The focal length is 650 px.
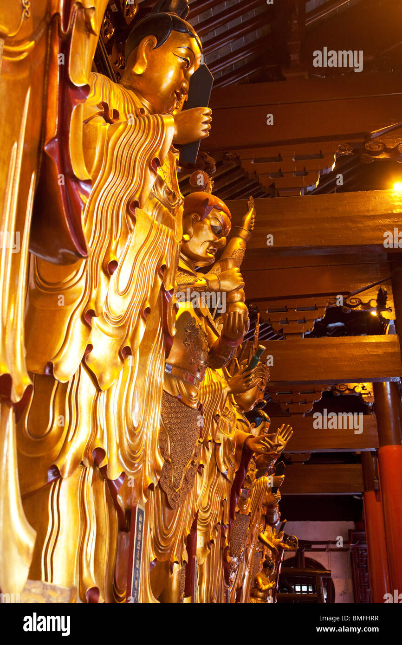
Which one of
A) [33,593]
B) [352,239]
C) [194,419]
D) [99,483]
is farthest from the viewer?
[352,239]

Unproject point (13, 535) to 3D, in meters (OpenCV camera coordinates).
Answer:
(-0.31, 0.36, 1.08)

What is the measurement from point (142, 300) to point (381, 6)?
13.0 ft

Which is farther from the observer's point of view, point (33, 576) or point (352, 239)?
point (352, 239)

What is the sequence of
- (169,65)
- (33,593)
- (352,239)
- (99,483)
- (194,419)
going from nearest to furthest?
(33,593)
(99,483)
(169,65)
(194,419)
(352,239)

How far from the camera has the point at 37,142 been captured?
1267mm

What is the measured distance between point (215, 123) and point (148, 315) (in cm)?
294

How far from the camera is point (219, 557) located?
3.34m

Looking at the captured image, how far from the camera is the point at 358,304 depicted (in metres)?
6.61

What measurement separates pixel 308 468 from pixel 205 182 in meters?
7.87

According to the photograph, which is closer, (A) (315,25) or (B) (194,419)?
(B) (194,419)

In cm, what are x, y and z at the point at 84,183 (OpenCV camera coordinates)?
(-23, -28, 131)

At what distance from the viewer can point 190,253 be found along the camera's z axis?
2.77 meters

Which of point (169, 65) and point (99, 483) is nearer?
point (99, 483)

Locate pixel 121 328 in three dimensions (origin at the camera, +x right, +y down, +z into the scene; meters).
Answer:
(-0.22, 0.02, 1.77)

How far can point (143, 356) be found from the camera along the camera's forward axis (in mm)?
1932

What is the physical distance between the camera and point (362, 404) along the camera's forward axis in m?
10.8

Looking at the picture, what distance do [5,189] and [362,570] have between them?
12.5 meters

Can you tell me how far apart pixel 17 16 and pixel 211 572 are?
269 centimetres

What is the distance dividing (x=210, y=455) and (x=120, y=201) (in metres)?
1.88

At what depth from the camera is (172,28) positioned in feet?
7.06

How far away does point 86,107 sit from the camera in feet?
5.78

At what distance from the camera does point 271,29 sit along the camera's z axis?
464 centimetres
